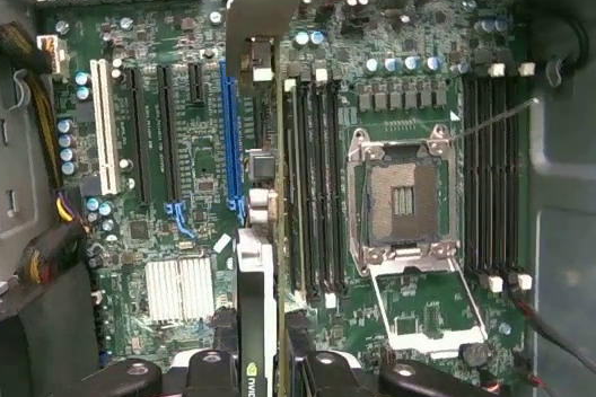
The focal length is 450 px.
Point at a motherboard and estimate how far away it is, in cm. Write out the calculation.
Location: (394, 67)
Edge pixels: (82, 194), (525, 163)
Apparent span = √((525 - 82)² + (194 - 163)²) = 444 px
True span ≈ 30.7 cm
Depth = focal length · true span / apparent span = 450 · 30.7 / 444 = 31.1 cm
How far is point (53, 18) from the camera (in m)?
0.29
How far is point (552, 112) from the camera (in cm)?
29.1
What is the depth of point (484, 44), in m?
0.30
